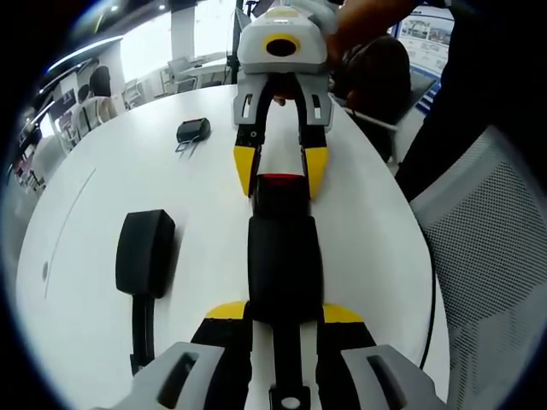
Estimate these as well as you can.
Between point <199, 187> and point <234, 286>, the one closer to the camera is point <234, 286>.
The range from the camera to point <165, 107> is 37.8 cm.
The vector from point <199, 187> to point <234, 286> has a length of 11.8 cm.
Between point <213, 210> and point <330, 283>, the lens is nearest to point <330, 283>.
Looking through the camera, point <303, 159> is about 16.3 cm away.
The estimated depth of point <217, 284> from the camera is 12.9 cm.
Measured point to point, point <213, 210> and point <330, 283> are 12.6 cm apart.
